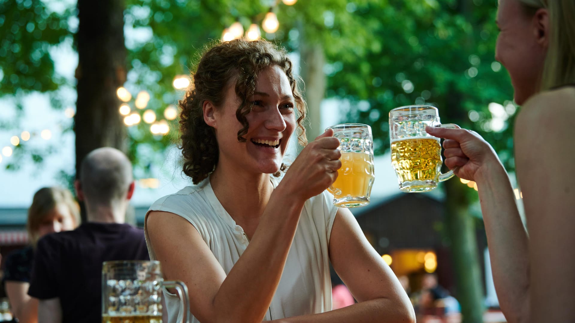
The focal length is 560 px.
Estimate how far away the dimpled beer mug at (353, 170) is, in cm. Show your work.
Opposite edges: (352, 123), (350, 207)
True span: about 25.9 cm
Span in pixels = sqrt((352 - 350)^2 + (207 - 123)^2) = 84 px
Depth = focal length * true span / span in pixels = 560 * 25.9 / 84 = 172.7 cm
